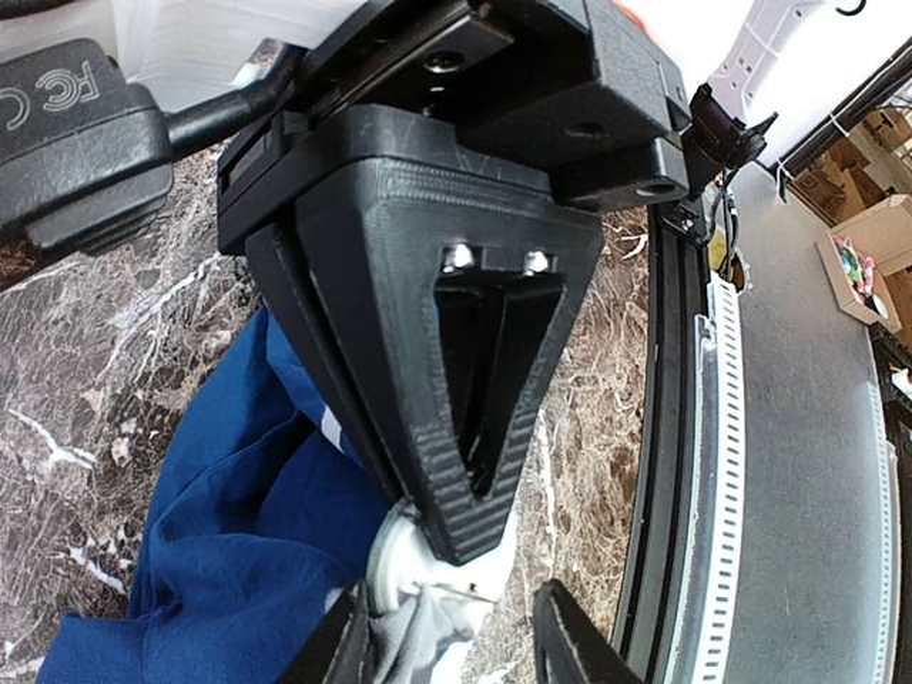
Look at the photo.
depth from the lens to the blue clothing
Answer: 22.0 cm
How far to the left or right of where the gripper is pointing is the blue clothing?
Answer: left by 9.2 cm
